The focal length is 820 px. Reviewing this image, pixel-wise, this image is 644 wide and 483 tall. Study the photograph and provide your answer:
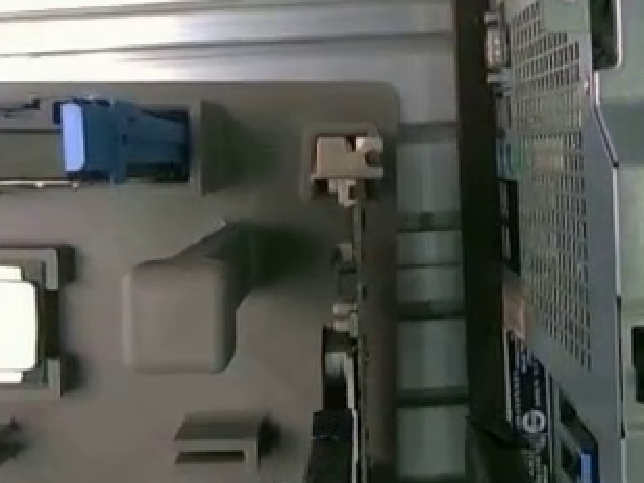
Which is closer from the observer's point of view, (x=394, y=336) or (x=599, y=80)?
(x=599, y=80)

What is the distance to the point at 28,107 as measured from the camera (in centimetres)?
21.1

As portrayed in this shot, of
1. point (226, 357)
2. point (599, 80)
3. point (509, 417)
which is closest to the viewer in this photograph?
point (599, 80)

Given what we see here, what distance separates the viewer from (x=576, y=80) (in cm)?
22.1

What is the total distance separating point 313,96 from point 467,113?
67 millimetres

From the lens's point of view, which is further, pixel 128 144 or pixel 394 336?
pixel 394 336

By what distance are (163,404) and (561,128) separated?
0.729ft

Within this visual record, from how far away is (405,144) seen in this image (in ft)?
1.191

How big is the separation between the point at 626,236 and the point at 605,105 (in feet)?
0.117

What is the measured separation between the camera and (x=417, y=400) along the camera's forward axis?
0.376 m

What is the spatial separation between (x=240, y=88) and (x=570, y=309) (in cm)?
18.0

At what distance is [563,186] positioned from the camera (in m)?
0.245

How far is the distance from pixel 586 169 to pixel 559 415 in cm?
16.4

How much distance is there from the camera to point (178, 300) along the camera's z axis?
0.224 metres

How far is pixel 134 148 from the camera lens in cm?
25.2

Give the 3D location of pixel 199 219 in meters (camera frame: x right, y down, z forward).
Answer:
(-0.053, -0.010, 0.364)

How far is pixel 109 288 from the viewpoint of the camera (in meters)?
0.369

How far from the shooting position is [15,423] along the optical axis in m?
0.377

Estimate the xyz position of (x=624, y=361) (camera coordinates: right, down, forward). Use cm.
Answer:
(7.4, 2.9, 19.9)

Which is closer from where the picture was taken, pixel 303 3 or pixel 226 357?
pixel 226 357

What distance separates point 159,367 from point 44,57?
0.198 meters

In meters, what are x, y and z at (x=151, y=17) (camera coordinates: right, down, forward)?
(-0.075, -0.099, 0.362)

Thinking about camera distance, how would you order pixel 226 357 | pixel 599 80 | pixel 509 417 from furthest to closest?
pixel 509 417 > pixel 226 357 > pixel 599 80
